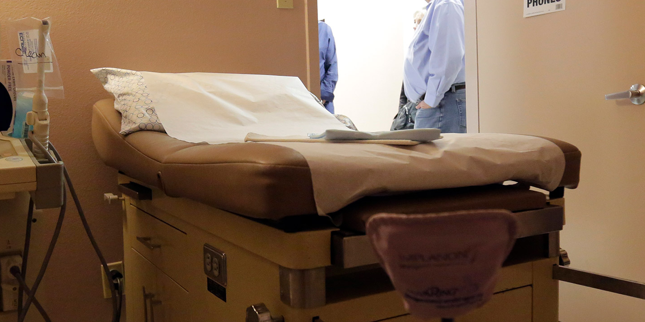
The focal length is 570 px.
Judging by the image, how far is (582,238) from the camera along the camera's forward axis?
2.11m

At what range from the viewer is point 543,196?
3.27 ft

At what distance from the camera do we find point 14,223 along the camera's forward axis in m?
1.20

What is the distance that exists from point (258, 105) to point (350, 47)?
3423mm

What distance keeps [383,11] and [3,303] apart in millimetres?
3864

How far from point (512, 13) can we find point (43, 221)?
1.90 meters

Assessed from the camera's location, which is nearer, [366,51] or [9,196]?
[9,196]

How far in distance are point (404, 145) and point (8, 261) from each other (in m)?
0.88

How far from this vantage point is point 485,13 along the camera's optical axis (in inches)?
96.7

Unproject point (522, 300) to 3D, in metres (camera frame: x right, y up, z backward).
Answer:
(0.35, -0.25, -1.04)

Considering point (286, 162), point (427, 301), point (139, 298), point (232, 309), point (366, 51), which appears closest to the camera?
point (427, 301)

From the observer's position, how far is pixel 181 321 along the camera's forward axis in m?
1.22

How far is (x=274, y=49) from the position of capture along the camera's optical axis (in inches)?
80.1

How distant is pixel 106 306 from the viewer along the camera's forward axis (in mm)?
1778

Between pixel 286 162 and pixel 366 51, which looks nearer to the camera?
pixel 286 162

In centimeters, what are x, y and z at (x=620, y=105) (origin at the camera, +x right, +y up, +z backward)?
(98, 18, -193)

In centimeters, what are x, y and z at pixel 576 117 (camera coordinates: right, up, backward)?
(91, 16, -210)

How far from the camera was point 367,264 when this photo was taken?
826mm

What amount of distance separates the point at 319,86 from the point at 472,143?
1.14 meters

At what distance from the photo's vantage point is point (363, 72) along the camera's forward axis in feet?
15.6

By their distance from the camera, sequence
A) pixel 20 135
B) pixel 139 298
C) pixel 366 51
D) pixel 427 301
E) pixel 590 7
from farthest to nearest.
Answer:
pixel 366 51 → pixel 590 7 → pixel 139 298 → pixel 20 135 → pixel 427 301

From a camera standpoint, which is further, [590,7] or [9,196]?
[590,7]

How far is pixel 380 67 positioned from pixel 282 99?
3098 millimetres
